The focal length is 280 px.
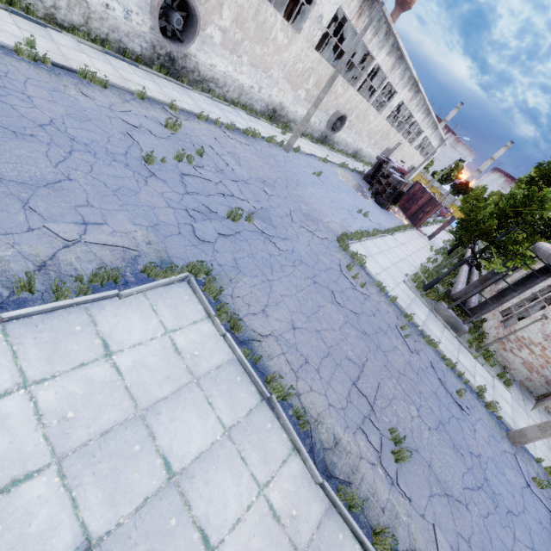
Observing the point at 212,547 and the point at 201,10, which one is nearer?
the point at 212,547

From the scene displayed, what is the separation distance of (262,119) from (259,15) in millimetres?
5875

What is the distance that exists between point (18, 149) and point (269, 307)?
6527mm

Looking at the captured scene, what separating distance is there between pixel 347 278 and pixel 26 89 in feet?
37.1

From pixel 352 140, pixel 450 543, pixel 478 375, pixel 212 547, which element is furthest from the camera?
pixel 352 140

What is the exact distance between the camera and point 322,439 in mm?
5465

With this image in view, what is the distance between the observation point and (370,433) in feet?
20.7

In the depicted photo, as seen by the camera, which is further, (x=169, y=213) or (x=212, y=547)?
(x=169, y=213)

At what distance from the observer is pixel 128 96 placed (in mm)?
10445

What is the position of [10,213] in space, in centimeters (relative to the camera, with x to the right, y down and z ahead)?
(-467, -110, 486)

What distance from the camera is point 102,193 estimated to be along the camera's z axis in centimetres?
643

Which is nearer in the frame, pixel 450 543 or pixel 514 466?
pixel 450 543

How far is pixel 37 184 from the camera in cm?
556

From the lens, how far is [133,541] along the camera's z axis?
3.17 meters

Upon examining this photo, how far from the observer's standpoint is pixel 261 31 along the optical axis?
15875mm

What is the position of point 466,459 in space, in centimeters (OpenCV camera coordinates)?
(540, 520, 780)

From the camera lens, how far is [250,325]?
6383mm

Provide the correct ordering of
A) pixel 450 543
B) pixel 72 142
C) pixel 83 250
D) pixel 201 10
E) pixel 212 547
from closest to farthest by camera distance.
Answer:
1. pixel 212 547
2. pixel 83 250
3. pixel 450 543
4. pixel 72 142
5. pixel 201 10

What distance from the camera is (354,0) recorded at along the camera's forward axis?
17984 mm

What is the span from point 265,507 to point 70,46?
614 inches

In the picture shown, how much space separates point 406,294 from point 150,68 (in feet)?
56.5

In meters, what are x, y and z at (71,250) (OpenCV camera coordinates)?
(-3.75, -0.47, 5.06)

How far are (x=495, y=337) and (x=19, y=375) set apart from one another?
65.2 ft
